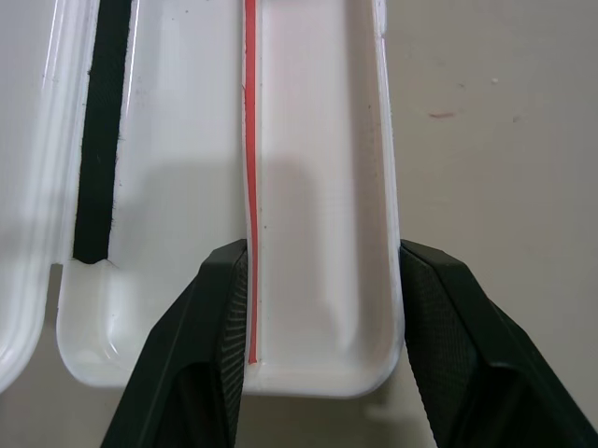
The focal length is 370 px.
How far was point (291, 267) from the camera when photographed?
0.113 meters

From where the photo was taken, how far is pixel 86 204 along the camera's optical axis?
123mm

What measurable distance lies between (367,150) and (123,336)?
0.098 meters

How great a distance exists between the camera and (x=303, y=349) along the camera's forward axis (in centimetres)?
10.7

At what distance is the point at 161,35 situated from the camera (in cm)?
13.9

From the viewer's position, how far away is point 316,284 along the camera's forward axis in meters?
0.111

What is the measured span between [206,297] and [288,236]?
48 millimetres

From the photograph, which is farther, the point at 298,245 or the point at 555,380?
the point at 298,245

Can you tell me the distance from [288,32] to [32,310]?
0.123 meters

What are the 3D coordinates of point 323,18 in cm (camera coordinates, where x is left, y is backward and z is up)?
(-0.9, -13.1, 7.4)

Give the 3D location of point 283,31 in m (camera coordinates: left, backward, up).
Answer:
(0.005, -0.132, 0.070)

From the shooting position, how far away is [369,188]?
11.5 cm

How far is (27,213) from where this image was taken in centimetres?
11.1

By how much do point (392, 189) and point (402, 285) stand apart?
0.030 metres

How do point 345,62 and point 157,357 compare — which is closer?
point 157,357

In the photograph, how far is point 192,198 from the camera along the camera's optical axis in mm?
126

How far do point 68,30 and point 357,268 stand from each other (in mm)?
123

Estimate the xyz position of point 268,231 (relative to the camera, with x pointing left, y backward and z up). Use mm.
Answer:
(9, -116, -2)

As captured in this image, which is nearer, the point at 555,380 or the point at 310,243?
the point at 555,380

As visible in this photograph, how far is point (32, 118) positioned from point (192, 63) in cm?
5.6

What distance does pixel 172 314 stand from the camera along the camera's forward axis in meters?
0.068
